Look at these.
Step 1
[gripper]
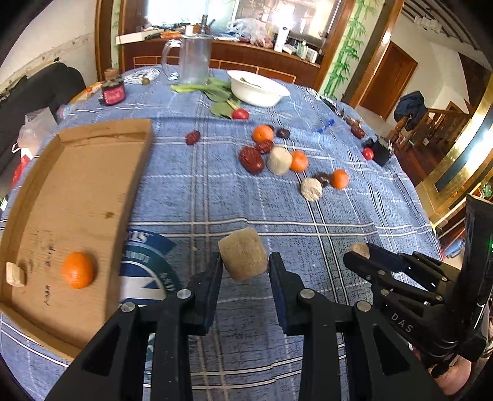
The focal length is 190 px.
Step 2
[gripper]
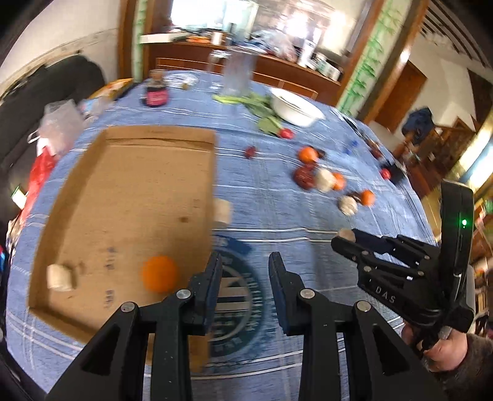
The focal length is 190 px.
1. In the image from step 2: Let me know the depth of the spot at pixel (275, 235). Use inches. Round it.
10 inches
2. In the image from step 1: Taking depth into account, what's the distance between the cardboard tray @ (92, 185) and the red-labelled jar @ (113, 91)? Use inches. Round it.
11 inches
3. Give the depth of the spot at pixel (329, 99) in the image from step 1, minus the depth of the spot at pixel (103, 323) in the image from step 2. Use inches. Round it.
18 inches
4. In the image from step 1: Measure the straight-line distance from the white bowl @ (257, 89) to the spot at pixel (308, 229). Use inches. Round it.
12 inches
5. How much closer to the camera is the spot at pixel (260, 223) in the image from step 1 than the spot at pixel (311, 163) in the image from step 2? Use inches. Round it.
4 inches
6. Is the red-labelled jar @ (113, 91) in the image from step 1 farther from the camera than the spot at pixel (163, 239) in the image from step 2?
yes
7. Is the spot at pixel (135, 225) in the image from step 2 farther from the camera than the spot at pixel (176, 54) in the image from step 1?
no
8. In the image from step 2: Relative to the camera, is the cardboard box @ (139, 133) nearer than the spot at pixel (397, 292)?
no
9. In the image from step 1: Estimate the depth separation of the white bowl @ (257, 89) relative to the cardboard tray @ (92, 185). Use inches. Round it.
6 inches
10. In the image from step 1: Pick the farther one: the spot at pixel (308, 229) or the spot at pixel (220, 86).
the spot at pixel (220, 86)
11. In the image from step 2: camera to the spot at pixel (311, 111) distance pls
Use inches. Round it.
18 inches
